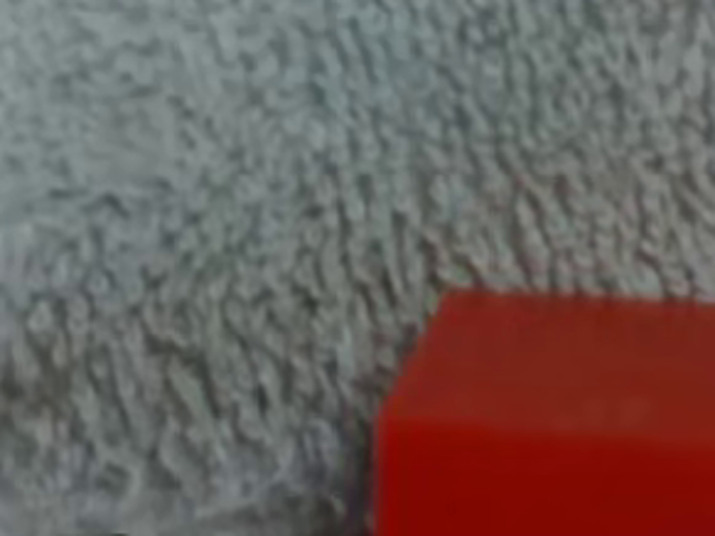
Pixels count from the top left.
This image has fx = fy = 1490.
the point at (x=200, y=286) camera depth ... 13.6 centimetres.
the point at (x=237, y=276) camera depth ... 13.5 centimetres.
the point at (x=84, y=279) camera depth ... 13.7 centimetres.
